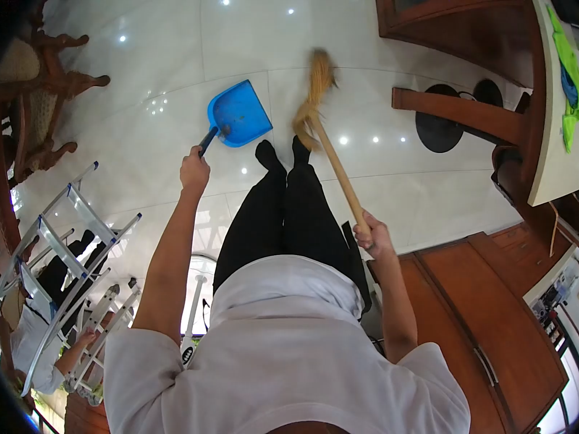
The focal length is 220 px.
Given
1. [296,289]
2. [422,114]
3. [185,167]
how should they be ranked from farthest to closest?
1. [422,114]
2. [185,167]
3. [296,289]

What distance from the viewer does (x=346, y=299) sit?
37.3cm

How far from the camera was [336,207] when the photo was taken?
0.65m

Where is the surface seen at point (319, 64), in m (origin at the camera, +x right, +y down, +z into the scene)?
(0.116, -0.630, 0.749)

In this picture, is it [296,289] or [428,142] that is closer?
[296,289]

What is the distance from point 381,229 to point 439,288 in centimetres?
105.6

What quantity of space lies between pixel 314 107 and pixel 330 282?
2.172 ft

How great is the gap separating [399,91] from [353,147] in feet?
1.31

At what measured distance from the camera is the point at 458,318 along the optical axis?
35.70 inches

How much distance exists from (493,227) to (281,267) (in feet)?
7.36

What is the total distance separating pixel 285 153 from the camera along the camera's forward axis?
1081mm

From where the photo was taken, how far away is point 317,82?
76.9cm

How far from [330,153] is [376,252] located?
1.043ft

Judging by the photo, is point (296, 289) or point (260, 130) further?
point (260, 130)

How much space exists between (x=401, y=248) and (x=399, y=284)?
1218 millimetres

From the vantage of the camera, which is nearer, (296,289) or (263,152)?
(296,289)

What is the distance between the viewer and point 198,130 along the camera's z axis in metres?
0.99

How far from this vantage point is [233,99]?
2.881 ft

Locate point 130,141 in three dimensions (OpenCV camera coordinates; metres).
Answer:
(-1.339, -0.617, 1.424)

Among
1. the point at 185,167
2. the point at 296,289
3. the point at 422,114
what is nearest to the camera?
the point at 296,289

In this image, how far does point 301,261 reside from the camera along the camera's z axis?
0.38m

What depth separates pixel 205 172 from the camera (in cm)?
46.2

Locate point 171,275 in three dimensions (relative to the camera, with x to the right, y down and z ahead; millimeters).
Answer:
(-177, 87, 291)
